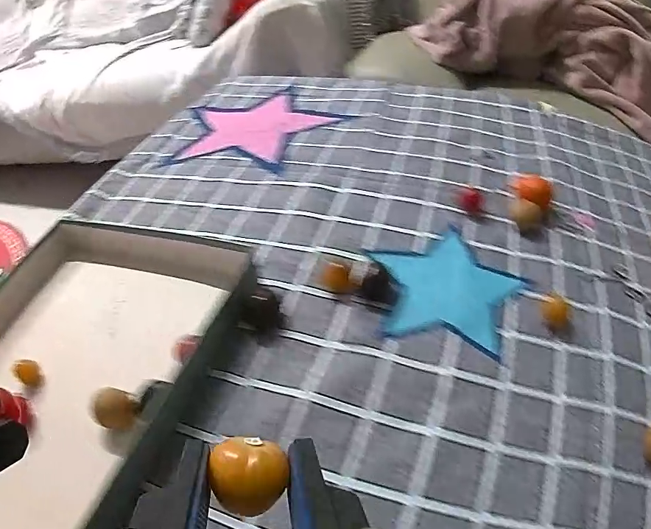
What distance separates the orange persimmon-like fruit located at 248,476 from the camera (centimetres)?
10 cm.
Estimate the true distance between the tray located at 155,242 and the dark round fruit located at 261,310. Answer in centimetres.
12 cm.
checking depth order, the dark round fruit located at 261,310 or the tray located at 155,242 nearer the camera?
The dark round fruit.
